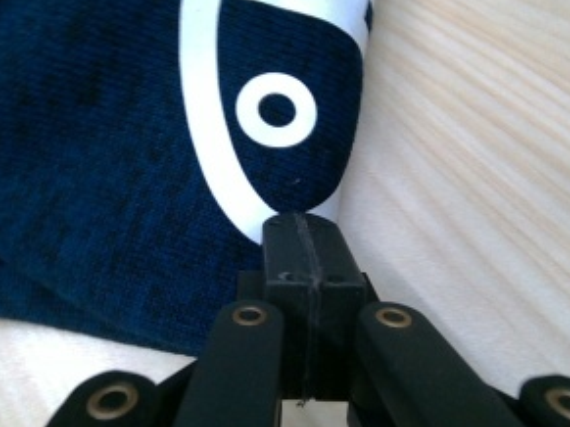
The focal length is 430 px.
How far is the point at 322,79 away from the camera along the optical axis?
0.408 ft

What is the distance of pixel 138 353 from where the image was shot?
10.3 centimetres

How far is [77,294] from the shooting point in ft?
0.33

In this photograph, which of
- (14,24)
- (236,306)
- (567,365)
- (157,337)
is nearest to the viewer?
(236,306)

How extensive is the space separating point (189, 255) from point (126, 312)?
0.066 feet

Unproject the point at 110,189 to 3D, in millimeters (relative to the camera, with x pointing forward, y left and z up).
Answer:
(117, 49, 7)

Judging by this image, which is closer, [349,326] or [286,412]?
[349,326]

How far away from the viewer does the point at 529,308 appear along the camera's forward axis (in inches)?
4.85

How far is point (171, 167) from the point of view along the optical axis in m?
0.12

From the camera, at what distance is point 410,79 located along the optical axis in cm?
15.1

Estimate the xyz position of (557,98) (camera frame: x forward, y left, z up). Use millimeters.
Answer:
(145, -88, 37)

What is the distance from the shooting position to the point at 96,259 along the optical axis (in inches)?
4.15

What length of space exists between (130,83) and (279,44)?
0.05 meters

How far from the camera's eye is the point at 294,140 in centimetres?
11.9

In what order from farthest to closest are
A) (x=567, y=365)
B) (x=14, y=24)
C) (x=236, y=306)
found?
(x=14, y=24), (x=567, y=365), (x=236, y=306)

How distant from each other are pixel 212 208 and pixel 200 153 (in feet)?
0.06

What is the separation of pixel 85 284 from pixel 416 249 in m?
0.09

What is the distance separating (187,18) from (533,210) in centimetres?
12.2

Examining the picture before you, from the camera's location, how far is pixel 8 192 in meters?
0.12

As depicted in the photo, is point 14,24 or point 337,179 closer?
point 337,179

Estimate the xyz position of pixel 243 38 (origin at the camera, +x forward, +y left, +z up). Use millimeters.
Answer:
(130, 13, 54)

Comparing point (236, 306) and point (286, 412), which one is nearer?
point (236, 306)

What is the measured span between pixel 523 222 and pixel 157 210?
0.11m
